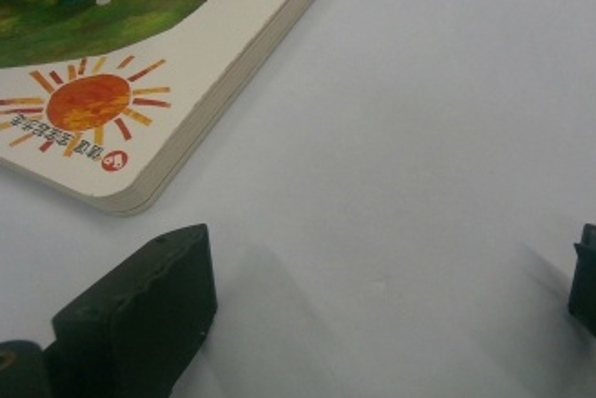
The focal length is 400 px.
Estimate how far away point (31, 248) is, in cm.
10.2
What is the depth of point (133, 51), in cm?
12.1
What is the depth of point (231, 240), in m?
0.104
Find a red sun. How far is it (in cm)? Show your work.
Pixel: (109, 100)
Opposite edges: (49, 102), (128, 102)
Span in pixels = 128 - 49 = 79 px
Real span ≈ 2.2 cm
Depth = focal length * real span / span in pixels = 400 * 2.2 / 79 = 11.1 cm
